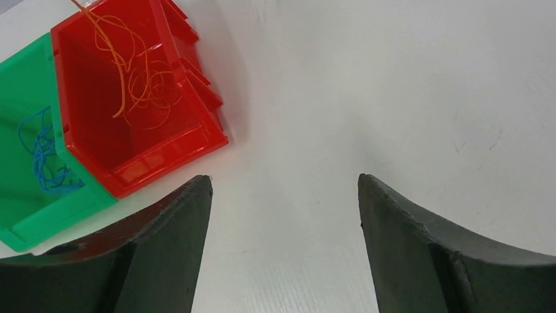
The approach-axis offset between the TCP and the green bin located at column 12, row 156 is 14 centimeters.
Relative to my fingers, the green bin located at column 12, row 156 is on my left.
